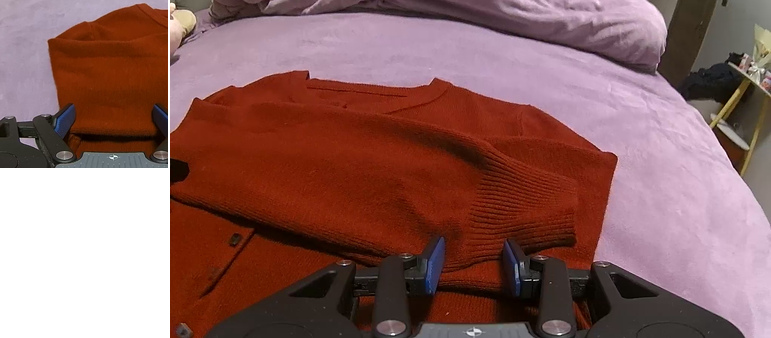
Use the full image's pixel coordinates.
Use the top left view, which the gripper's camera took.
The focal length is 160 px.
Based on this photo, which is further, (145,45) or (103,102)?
(145,45)

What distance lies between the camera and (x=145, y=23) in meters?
0.23

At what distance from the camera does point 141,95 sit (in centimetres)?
15.6

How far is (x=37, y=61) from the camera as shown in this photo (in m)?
0.23

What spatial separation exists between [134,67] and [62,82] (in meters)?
0.09

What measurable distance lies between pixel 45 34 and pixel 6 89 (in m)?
0.11

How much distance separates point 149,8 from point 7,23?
0.974 ft

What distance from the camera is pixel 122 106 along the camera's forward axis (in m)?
0.16

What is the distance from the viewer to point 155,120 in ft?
0.43

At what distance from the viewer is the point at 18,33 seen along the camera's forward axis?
28.7 cm

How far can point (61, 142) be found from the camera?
0.250 ft

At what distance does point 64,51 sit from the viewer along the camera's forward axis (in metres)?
0.22

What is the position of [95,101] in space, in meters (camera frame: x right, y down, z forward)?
(0.011, 0.018, 0.165)

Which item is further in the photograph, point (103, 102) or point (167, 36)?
point (167, 36)

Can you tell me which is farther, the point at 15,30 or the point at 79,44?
the point at 15,30

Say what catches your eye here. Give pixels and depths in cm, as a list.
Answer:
- rust-red knit cardigan (156, 65): 17.2 cm
- purple bed (24, 10): 34.0 cm

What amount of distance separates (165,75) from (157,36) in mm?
65

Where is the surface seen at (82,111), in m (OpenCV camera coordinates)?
(-0.002, 0.026, 0.161)
